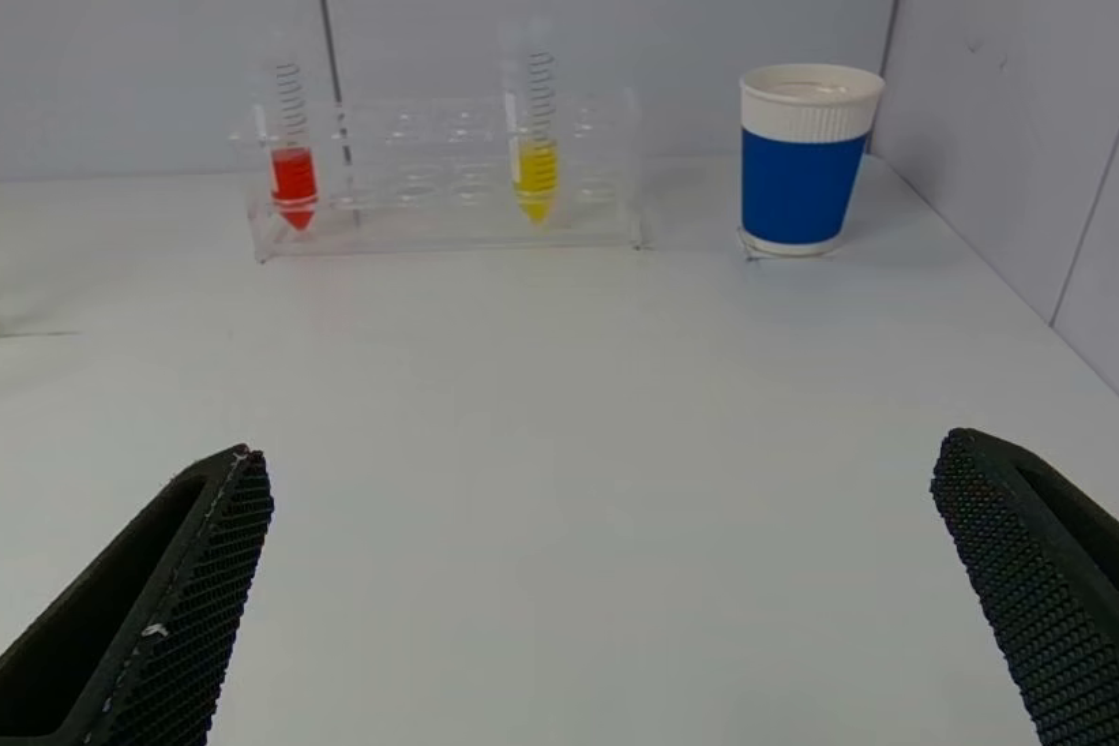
From this photo, how wide is the paper cup in centimetres? A rough figure will do. -> 6 cm
